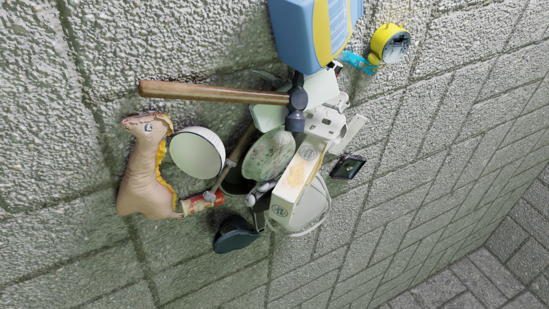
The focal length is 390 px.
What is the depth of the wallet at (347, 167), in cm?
122.1
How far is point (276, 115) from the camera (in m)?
0.796
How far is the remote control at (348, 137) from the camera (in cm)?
111.4
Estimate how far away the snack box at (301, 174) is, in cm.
94.5
